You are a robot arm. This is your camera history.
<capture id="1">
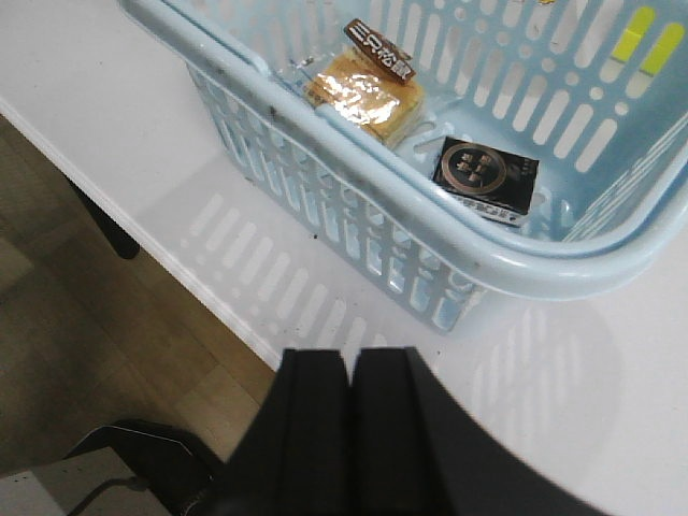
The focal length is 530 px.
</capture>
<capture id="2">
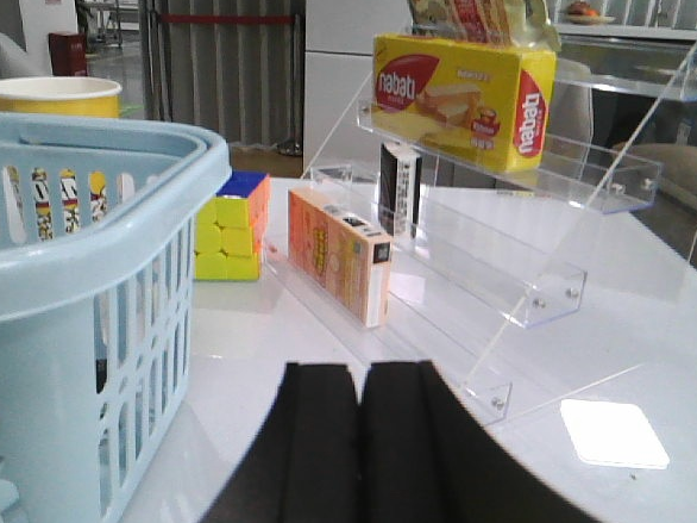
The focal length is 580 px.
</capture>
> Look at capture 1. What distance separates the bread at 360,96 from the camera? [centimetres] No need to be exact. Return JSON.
{"answer_cm": 41}
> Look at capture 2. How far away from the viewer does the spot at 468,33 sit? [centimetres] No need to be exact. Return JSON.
{"answer_cm": 52}
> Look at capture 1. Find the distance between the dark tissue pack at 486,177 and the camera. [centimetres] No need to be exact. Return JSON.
{"answer_cm": 39}
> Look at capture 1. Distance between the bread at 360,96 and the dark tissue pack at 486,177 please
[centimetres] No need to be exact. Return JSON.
{"answer_cm": 11}
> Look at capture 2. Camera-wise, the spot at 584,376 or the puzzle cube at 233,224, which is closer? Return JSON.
{"answer": "spot at 584,376"}
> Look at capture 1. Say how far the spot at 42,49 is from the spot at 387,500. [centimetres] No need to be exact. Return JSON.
{"answer_cm": 56}
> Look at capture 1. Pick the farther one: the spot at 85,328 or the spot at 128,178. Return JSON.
{"answer": "spot at 85,328"}
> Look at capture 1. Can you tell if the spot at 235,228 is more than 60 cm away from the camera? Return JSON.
{"answer": false}
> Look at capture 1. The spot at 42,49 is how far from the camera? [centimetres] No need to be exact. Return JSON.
{"answer_cm": 50}
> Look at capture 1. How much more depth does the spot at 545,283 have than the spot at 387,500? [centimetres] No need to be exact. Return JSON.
{"answer_cm": 12}
